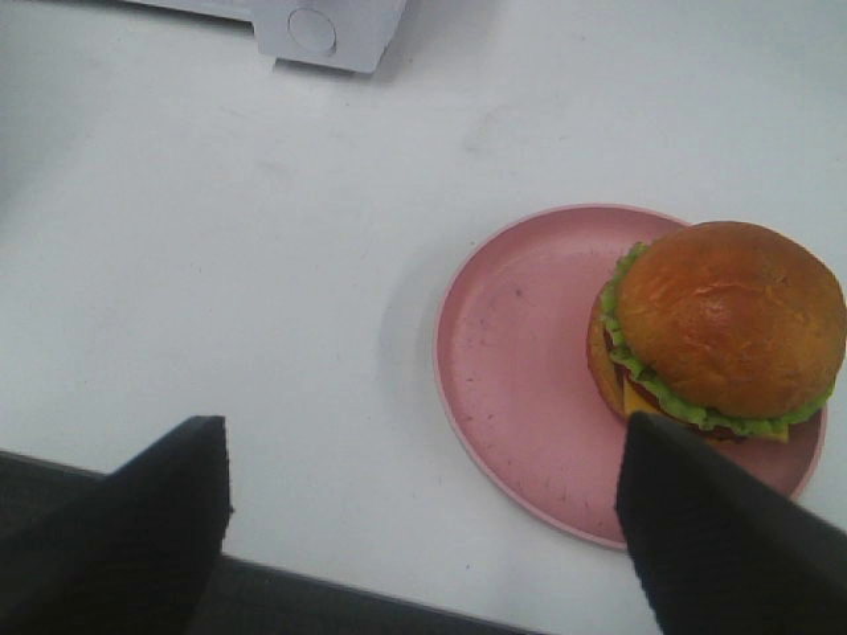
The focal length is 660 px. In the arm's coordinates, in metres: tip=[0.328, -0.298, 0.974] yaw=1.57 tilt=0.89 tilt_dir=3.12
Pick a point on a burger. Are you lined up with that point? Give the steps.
Burger: at (721, 332)
Where the gripper would land, going straight down: (401, 598)
Error right in the picture ≈ 0.133 m
Error up in the picture ≈ 0.092 m
Picture right, in the arm's axes = (cos(yaw), sin(yaw)) = (cos(1.57), sin(1.57)) = (0.001, 1.000)
Picture up, in the arm's axes = (-sin(yaw), cos(yaw)) = (-1.000, 0.001)
Move = error right × picture right + error up × picture up = 0.133 × (0.001, 1.000) + 0.092 × (-1.000, 0.001) = (-0.092, 0.133) m
Target = tip + move = (0.328, -0.298) + (-0.092, 0.133) = (0.236, -0.165) m
Distance to move = √((-0.092)² + 0.133²) = 0.162 m
Lined up (within 0.02 m)? 0.162 ≥ 0.02, so no
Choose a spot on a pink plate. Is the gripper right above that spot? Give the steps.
Pink plate: at (530, 384)
Where the gripper would land, going straight down: (401, 598)
Error right in the picture ≈ 0.072 m
Error up in the picture ≈ 0.109 m
Picture right, in the arm's axes = (cos(yaw), sin(yaw)) = (cos(1.57), sin(1.57)) = (0.001, 1.000)
Picture up, in the arm's axes = (-sin(yaw), cos(yaw)) = (-1.000, 0.001)
Move = error right × picture right + error up × picture up = 0.072 × (0.001, 1.000) + 0.109 × (-1.000, 0.001) = (-0.109, 0.072) m
Target = tip + move = (0.328, -0.298) + (-0.109, 0.072) = (0.219, -0.226) m
Distance to move = √((-0.109)² + 0.072²) = 0.131 m
Lined up (within 0.02 m)? 0.131 ≥ 0.02, so no
